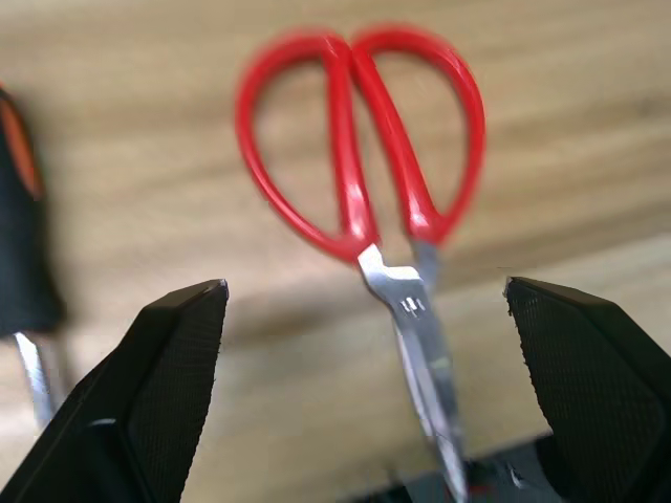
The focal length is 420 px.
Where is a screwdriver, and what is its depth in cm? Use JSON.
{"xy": [31, 306], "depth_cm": 12.9}
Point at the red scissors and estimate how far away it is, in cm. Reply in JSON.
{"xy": [402, 287], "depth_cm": 14.5}
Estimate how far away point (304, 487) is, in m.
0.132
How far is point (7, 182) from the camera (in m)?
0.129
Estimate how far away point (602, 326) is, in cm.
7.1
